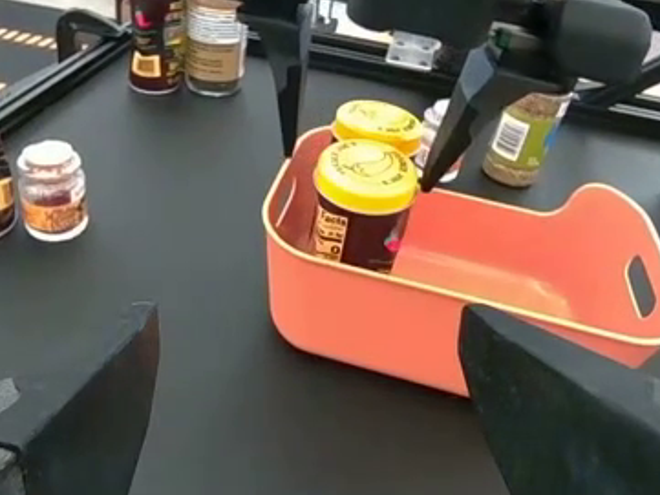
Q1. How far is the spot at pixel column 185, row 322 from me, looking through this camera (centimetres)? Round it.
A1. About 34 cm

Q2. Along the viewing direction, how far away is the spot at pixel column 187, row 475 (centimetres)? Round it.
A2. About 27 cm

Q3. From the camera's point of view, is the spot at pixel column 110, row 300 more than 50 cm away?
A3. Nope

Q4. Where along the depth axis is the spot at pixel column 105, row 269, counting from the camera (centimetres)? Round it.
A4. About 36 cm

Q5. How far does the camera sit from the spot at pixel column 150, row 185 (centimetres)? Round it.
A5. About 44 cm

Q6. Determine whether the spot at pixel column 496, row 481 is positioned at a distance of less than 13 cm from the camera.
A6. Nope

